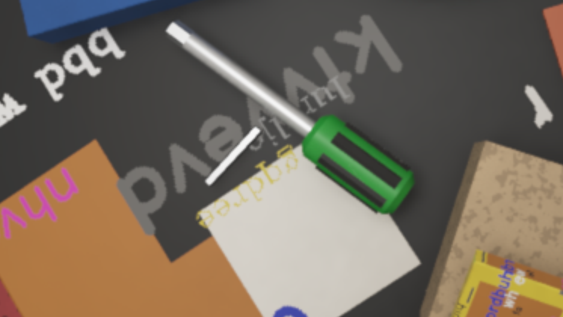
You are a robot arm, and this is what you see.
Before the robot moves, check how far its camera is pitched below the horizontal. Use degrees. 79
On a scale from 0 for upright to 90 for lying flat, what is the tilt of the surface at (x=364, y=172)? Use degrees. 82
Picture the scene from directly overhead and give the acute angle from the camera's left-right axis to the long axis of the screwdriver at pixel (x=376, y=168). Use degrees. 36
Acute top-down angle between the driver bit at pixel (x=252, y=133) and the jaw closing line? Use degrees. 47
